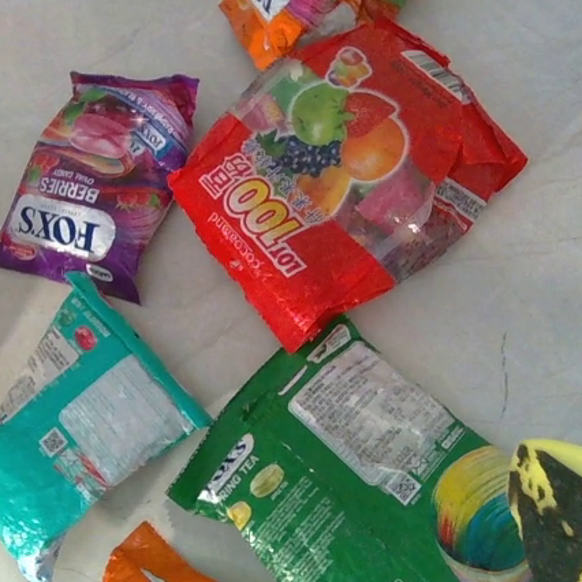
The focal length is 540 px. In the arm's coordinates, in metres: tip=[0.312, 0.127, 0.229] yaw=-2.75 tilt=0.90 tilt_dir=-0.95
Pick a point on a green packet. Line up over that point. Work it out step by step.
Green packet: pixel (349, 484)
Going straight down, the gripper lands at: (350, 487)
Gap right in the image ~ -0.001 m
Gap up in the image ~ 0.001 m
Image right, in the arm's axes = (cos(yaw), sin(yaw)) = (cos(-2.75), sin(-2.75)) = (-0.924, -0.382)
Image up, in the arm's axes = (-sin(yaw), cos(yaw)) = (0.382, -0.924)
Move = gap right * image right + gap up * image up = -0.001 * (-0.924, -0.382) + 0.001 * (0.382, -0.924) = (0.001, -0.001) m
New position = tip + move = (0.312, 0.127) + (0.001, -0.001) = (0.313, 0.126) m
Length of the move = sqrt(0.001**2 + (-0.001)**2) = 0.001 m
Lined up before the move (within 0.02 m)? 0.001 < 0.02, so yes
